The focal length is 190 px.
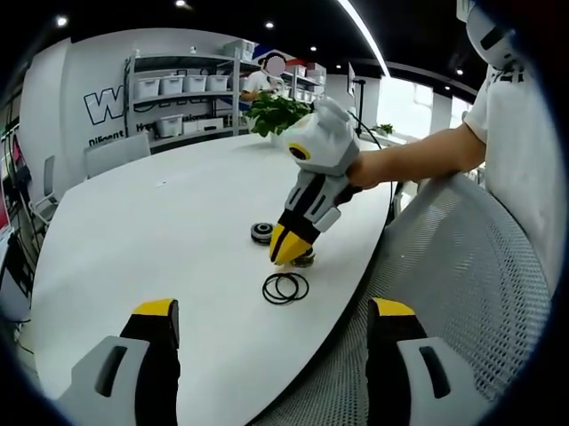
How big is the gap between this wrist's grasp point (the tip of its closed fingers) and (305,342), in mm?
93

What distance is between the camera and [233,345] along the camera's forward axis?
158mm

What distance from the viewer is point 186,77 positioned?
1545mm

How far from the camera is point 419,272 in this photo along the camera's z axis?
19.6 centimetres

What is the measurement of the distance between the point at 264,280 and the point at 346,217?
23.4 cm

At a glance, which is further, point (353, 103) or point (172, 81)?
point (353, 103)

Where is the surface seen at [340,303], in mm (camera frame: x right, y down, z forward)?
(75, 109, 211)

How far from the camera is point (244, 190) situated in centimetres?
47.7

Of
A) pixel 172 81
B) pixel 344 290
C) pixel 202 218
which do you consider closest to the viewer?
pixel 344 290

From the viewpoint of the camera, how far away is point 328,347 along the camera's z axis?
6.76 inches

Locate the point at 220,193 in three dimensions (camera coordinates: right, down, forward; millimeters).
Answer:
(-154, -58, 453)

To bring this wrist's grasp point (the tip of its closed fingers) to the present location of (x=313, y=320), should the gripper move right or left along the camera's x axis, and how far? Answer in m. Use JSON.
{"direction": "right", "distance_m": 0.033}

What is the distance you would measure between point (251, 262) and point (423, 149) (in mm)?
327

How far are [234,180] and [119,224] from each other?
1.126 ft

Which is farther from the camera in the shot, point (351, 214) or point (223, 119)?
point (223, 119)

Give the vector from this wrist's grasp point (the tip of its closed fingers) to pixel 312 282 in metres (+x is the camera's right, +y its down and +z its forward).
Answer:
(0.038, 0.029, 0.124)

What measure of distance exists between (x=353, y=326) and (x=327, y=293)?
2.24 inches

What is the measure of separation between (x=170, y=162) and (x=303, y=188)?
73.7 cm

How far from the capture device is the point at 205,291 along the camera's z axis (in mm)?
214

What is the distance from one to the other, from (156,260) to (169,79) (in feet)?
7.325

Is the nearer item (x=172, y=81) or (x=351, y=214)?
(x=351, y=214)

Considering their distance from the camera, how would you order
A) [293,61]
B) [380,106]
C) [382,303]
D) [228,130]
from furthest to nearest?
[380,106], [293,61], [228,130], [382,303]

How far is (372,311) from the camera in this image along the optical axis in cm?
8.9

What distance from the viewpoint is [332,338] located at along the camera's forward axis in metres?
0.181

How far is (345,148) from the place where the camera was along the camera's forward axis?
0.182 metres

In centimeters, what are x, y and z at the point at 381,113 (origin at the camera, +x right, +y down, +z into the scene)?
(293.2, -304.8, 432.2)

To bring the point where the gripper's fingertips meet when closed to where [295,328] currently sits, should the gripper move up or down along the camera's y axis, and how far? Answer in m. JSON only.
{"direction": "down", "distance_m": 0.065}
